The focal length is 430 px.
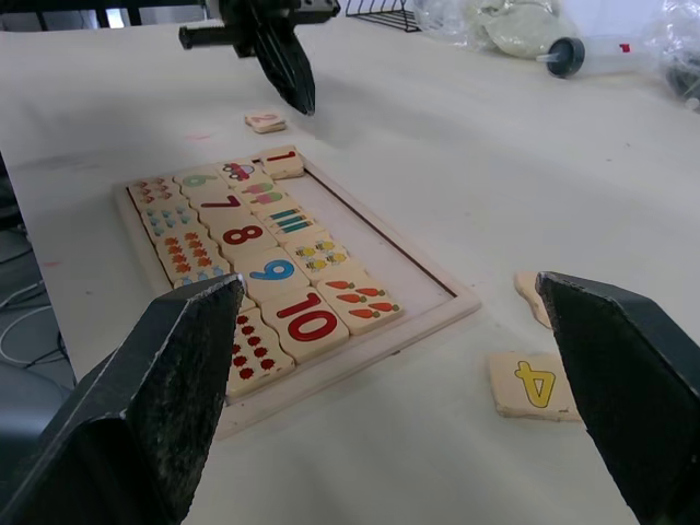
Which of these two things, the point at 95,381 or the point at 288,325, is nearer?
the point at 95,381

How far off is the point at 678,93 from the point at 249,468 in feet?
1.949

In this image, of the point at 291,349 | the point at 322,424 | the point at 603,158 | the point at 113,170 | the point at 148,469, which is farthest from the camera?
the point at 603,158

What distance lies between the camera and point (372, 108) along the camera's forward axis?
423mm

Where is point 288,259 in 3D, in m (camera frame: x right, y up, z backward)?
(-0.031, 0.000, -0.220)

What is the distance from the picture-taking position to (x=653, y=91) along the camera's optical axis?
514 millimetres

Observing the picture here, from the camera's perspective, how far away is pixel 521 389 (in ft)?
0.539

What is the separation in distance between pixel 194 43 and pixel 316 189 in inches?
5.88

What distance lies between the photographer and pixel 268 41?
12.49 inches

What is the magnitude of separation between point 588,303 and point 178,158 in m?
0.310

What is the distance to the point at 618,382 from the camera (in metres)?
0.072

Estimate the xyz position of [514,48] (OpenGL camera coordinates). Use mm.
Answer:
(241, 304, -611)

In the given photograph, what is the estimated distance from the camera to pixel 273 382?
0.162 metres

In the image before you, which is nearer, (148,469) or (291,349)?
(148,469)

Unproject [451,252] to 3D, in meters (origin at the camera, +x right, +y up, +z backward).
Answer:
(0.057, 0.004, -0.238)

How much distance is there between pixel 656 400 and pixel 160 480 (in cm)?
7.5

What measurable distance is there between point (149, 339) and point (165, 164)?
0.280 meters

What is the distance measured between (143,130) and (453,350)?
1.050 ft

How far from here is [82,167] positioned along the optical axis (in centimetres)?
30.3

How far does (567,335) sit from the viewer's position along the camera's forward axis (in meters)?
0.090

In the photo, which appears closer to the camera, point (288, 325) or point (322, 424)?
point (322, 424)

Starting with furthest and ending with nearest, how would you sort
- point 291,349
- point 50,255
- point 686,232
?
point 686,232 > point 50,255 > point 291,349

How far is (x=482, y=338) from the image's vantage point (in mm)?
188
